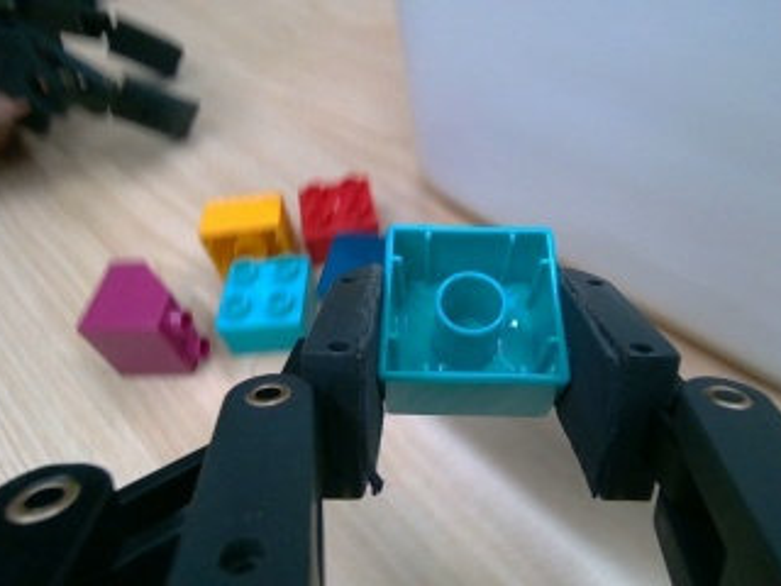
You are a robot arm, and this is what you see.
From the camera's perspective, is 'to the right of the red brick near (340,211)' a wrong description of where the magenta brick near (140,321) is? yes
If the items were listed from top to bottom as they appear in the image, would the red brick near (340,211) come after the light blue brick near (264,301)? no
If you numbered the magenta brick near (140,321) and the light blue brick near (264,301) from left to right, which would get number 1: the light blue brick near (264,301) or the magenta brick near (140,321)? the magenta brick
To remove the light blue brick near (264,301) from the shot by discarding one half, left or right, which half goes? left
